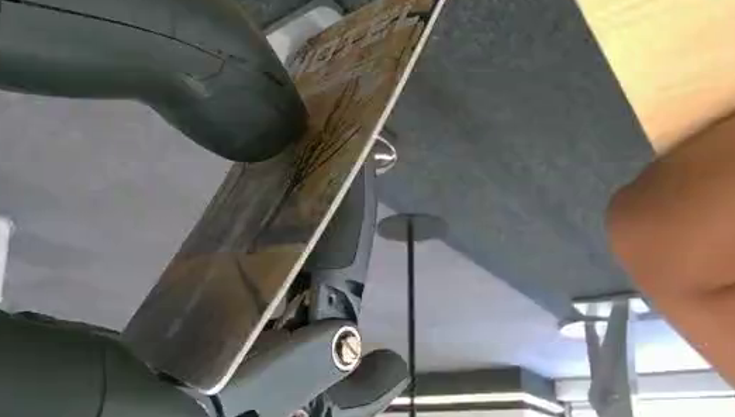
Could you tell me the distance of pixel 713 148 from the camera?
42.2cm

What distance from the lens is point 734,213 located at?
41.3 centimetres

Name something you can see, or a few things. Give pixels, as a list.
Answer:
- brownish card [294, 186]

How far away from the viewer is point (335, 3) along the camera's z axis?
1373mm

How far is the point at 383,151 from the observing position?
1.953 m

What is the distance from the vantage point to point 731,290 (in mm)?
463

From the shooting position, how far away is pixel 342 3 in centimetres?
139.3

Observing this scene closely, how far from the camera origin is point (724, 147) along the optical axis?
41.6cm
